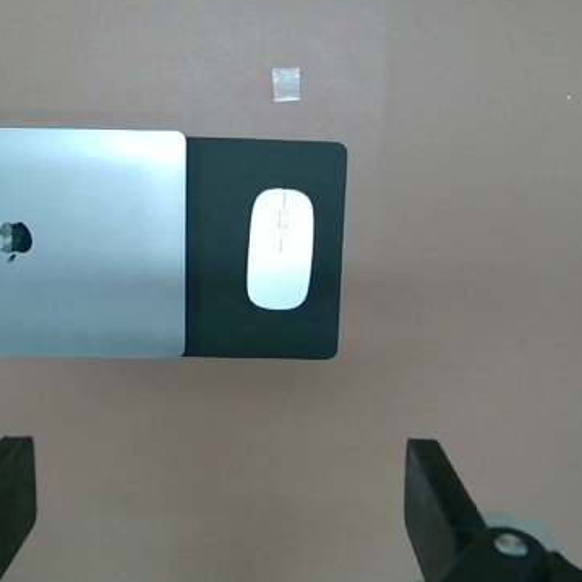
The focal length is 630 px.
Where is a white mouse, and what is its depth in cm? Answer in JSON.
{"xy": [282, 213], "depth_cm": 58.5}
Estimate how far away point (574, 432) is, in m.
0.623
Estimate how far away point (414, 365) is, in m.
0.610
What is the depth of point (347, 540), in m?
0.628
